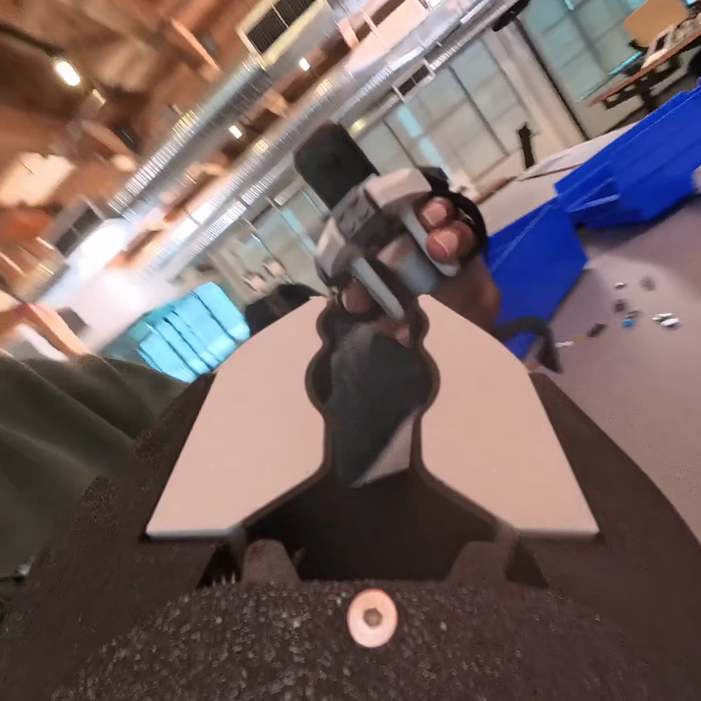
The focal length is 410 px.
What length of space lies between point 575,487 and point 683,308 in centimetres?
37.4

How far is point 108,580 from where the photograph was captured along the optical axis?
0.06 meters

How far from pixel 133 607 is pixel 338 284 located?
0.19m

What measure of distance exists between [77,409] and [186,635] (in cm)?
35.5

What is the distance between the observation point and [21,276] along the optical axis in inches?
180.01

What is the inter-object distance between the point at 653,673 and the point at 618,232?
27.11 inches

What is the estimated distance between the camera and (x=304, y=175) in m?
0.29

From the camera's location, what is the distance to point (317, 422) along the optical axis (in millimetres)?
83

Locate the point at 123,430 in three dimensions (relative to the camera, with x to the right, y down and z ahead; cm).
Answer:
(-19.3, 6.6, 37.0)

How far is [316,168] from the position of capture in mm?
288

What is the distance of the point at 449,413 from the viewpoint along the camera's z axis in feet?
0.27

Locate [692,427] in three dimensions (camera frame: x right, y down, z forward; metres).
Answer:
(0.207, 0.045, 0.241)

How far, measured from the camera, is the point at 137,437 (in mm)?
371

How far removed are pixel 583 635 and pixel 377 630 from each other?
0.97 inches

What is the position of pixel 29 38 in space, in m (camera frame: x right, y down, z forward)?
(-2.135, -2.104, 2.781)

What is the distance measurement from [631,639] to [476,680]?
2.2 cm

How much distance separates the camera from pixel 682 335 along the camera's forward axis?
312mm

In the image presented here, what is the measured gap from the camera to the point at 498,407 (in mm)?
84
